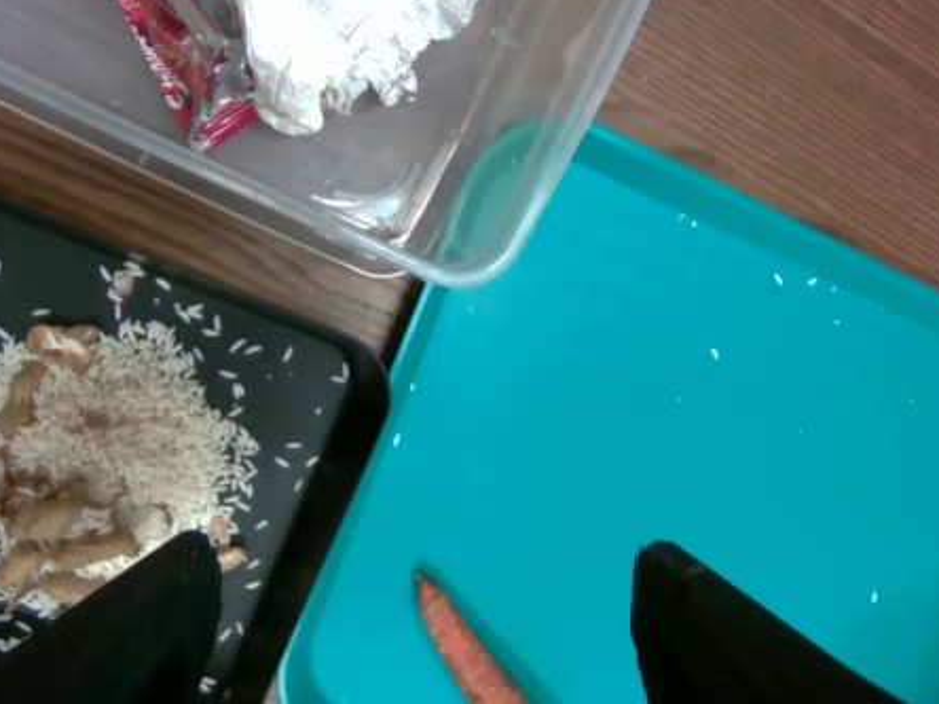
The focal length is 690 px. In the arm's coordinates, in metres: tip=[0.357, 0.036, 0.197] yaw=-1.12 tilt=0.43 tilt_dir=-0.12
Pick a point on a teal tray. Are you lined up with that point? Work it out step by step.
Teal tray: pixel (707, 387)
Spot straight below the gripper: (313, 360)
Gap right in the picture ≈ 0.188 m
Gap up in the picture ≈ -0.019 m
Picture right, in the arm's axes = (cos(yaw), sin(yaw)) = (cos(-1.12), sin(-1.12)) = (0.436, -0.900)
Picture up, in the arm's axes = (-sin(yaw), cos(yaw)) = (0.900, 0.436)
Move = gap right · picture right + gap up · picture up = 0.188 · (0.436, -0.900) + (-0.019) · (0.900, 0.436) = (0.065, -0.177) m
Target = tip + move = (0.357, 0.036) + (0.065, -0.177) = (0.422, -0.141) m
Length of the move = √(0.065² + (-0.177)²) = 0.189 m
Lined up (within 0.02 m)? 0.189 ≥ 0.02, so no
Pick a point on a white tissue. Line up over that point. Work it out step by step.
White tissue: pixel (350, 5)
Spot straight below the gripper: (313, 360)
Gap right in the picture ≈ 0.011 m
Gap up in the picture ≈ 0.133 m
Picture right, in the arm's axes = (cos(yaw), sin(yaw)) = (cos(-1.12), sin(-1.12)) = (0.436, -0.900)
Picture up, in the arm's axes = (-sin(yaw), cos(yaw)) = (0.900, 0.436)
Move = gap right · picture right + gap up · picture up = 0.011 · (0.436, -0.900) + 0.133 · (0.900, 0.436) = (0.124, 0.048) m
Target = tip + move = (0.357, 0.036) + (0.124, 0.048) = (0.481, 0.084) m
Length of the move = √(0.124² + 0.048²) = 0.133 m
Lined up before the move (within 0.02 m)? 0.133 ≥ 0.02, so no
